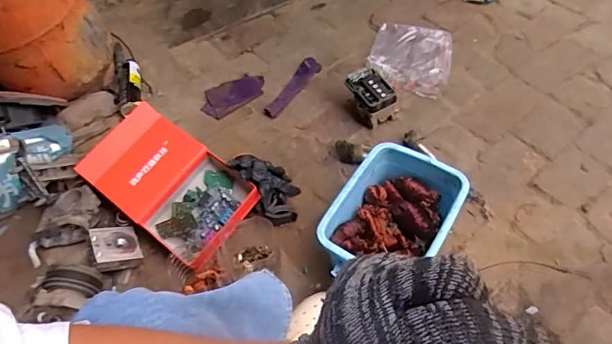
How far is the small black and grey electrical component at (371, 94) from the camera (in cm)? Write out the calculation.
Edge pixels: (361, 68), (385, 121)
Physical span ~ 14.1 cm
Apparent span = sqrt((385 - 361)**2 + (121 - 68)**2) = 58 px
Focal length ~ 450 px
Distance = focal length * physical span / apparent span = 450 * 14.1 / 58 = 109.4 cm
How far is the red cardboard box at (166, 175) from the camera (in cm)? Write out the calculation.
Edge pixels: (107, 133), (231, 234)
Physical span ~ 33.8 cm
Apparent span = sqrt((231 - 107)**2 + (234 - 133)**2) = 160 px
Distance = focal length * physical span / apparent span = 450 * 33.8 / 160 = 95.1 cm
